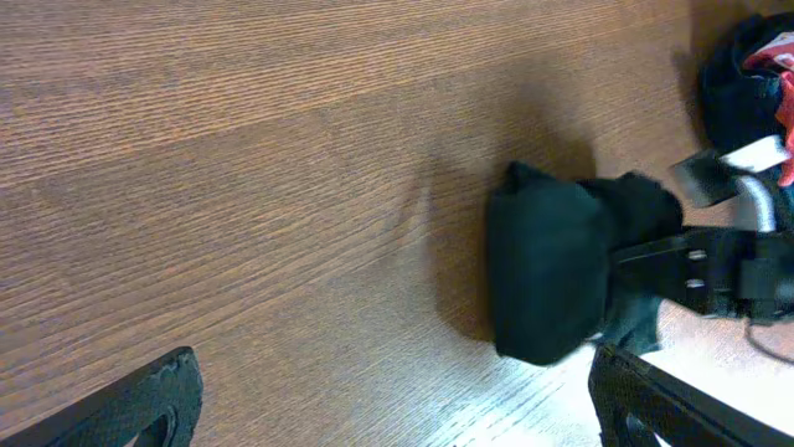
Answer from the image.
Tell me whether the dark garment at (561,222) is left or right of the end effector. right
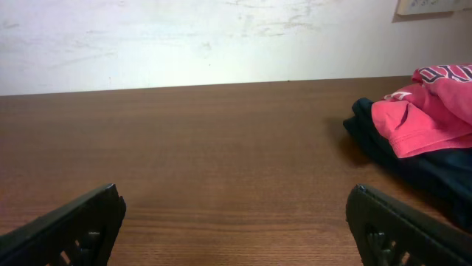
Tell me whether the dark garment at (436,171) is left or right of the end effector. right
